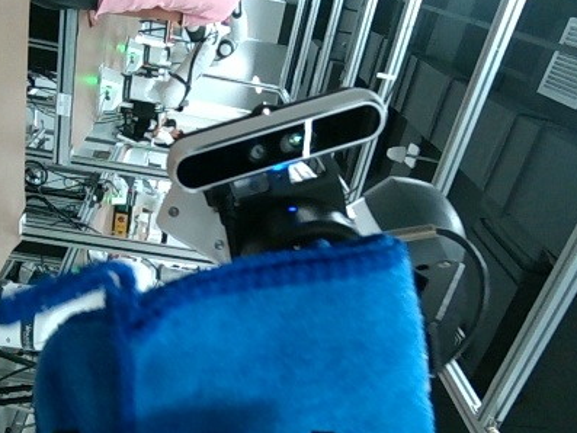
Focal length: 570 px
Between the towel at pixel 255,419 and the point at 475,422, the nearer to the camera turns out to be the towel at pixel 255,419.
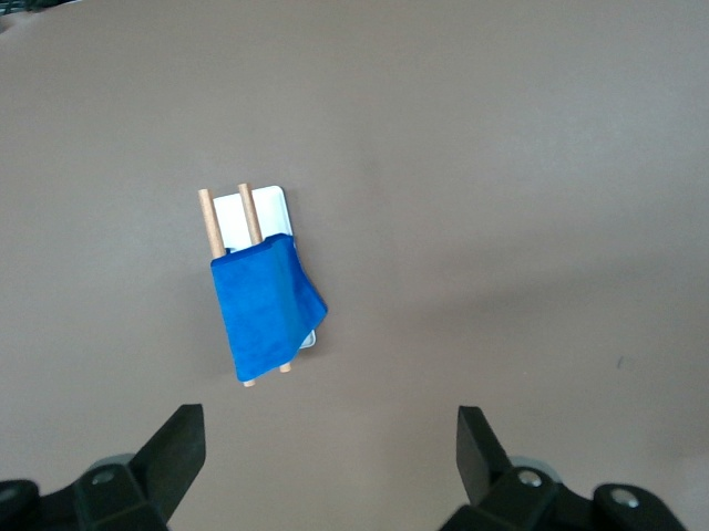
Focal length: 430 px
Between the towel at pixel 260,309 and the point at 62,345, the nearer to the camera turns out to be the towel at pixel 260,309.
